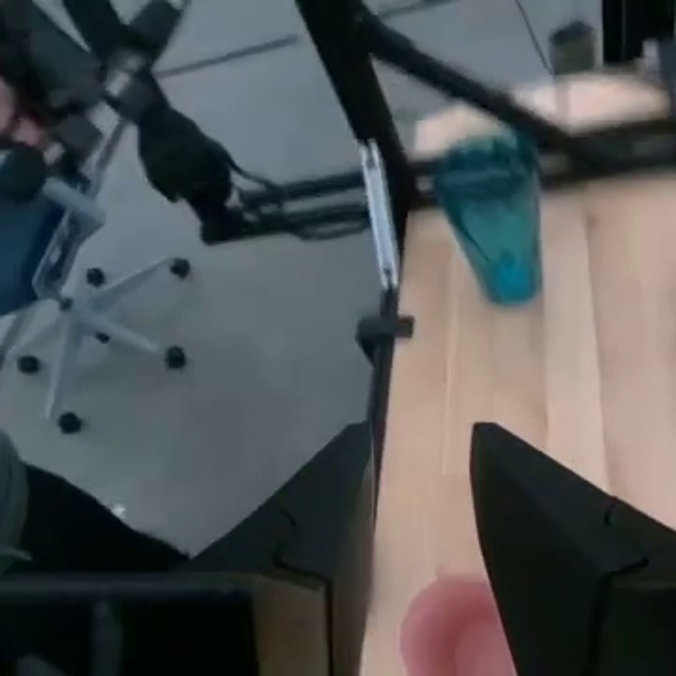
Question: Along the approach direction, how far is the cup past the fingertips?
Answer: I'd say 42.0cm.

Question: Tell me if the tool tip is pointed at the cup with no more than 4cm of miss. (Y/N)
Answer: N

